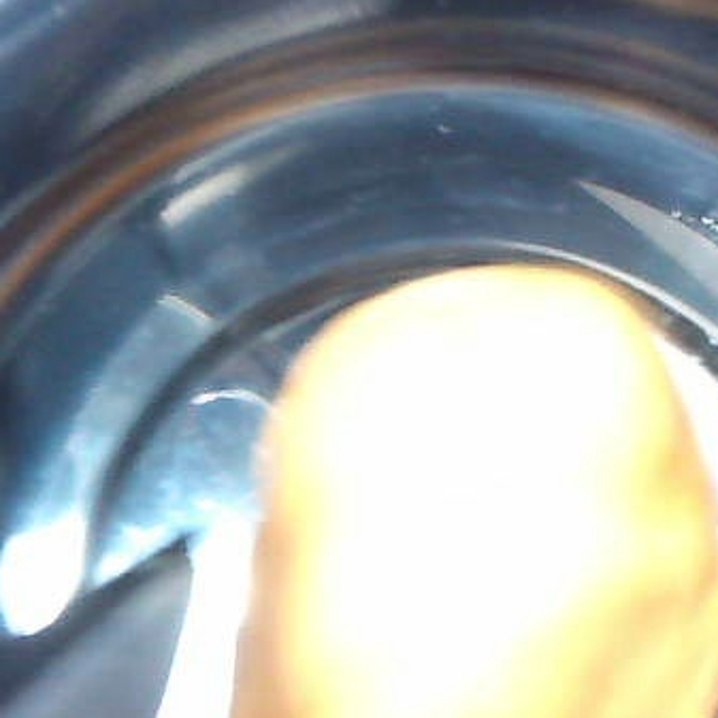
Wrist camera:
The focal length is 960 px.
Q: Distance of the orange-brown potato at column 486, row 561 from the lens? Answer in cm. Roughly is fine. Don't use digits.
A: ten centimetres
